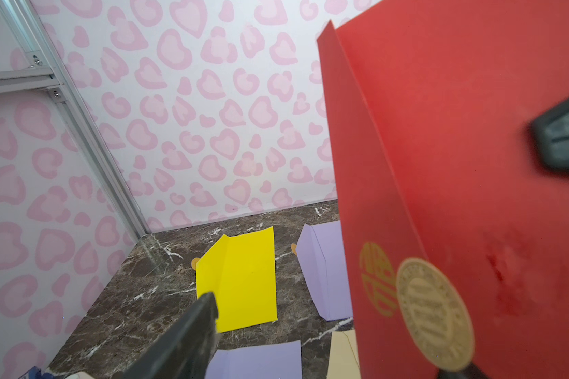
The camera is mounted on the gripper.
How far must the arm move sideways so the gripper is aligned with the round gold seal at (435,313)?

right 0.038 m

